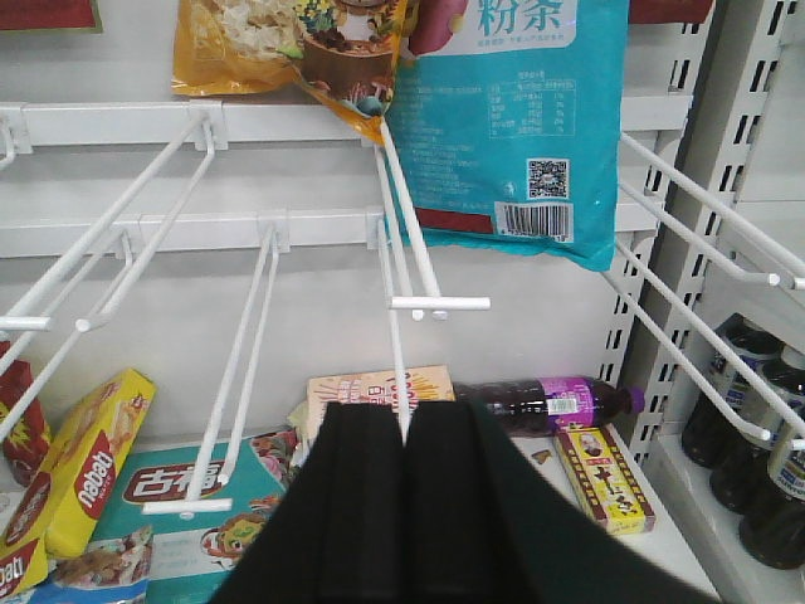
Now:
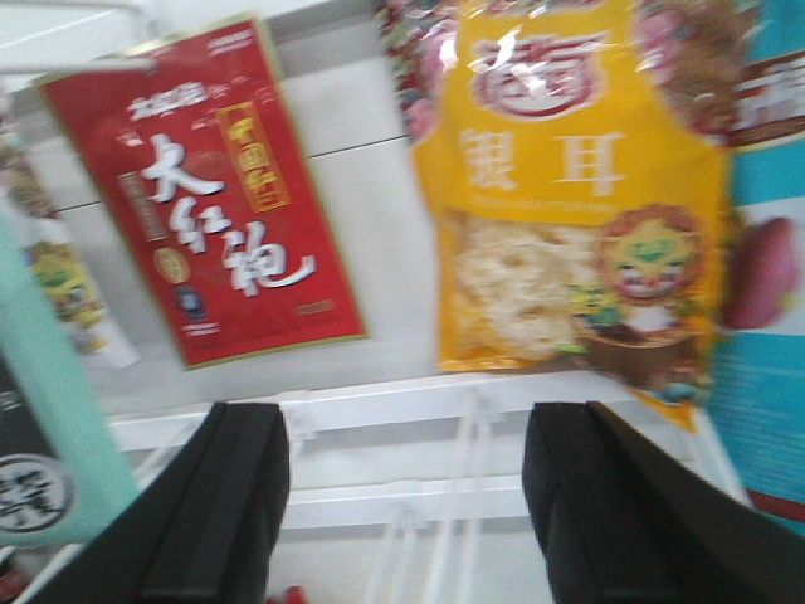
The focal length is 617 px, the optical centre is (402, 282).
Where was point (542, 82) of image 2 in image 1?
out of view
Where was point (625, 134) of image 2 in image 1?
out of view
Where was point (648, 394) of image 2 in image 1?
[348, 105]
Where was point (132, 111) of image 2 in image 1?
out of view
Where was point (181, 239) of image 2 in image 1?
out of view
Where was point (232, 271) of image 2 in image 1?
out of view
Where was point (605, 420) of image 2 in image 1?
on the gripper
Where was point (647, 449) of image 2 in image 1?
on the gripper
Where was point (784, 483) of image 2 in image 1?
[437, 195]
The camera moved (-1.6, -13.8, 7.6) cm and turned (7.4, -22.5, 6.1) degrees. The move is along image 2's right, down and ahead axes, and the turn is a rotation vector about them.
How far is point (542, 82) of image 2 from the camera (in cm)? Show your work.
Same point in image 1: out of view, so can't triangulate
Depth by eye: about 31.4 cm
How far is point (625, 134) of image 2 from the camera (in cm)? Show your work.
Same point in image 1: out of view, so can't triangulate
Depth by eye: about 30.2 cm
